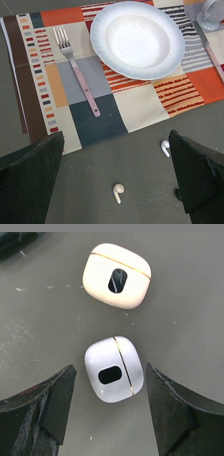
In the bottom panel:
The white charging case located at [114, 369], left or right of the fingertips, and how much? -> Just about 0.3 cm to the right.
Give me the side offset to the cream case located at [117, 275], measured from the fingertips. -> For the cream case located at [117, 275]: 0.6 cm to the right.
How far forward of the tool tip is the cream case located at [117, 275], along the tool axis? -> Estimated 5.0 cm.
